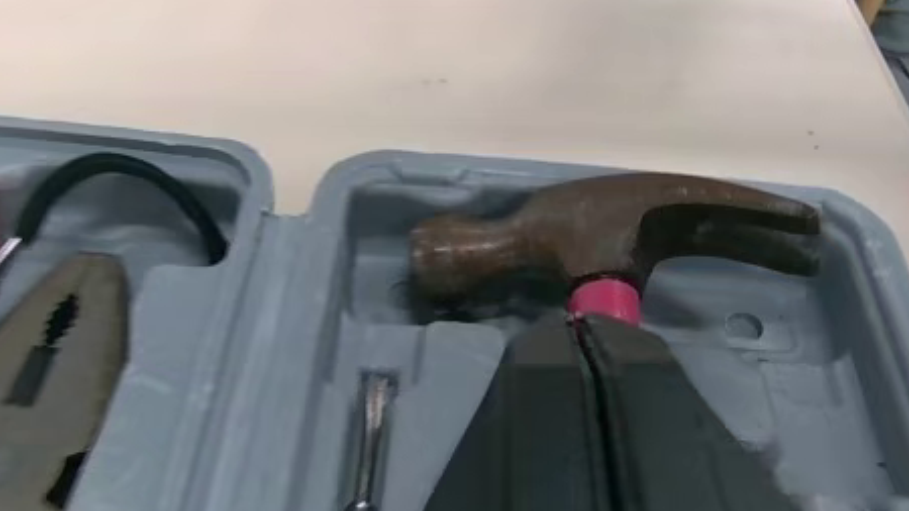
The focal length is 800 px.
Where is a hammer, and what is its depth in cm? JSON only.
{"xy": [600, 235], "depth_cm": 15.0}
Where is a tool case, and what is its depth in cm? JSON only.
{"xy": [205, 509], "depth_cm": 11.7}
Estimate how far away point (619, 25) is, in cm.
24.2
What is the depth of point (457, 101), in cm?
21.2
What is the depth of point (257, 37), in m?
0.226
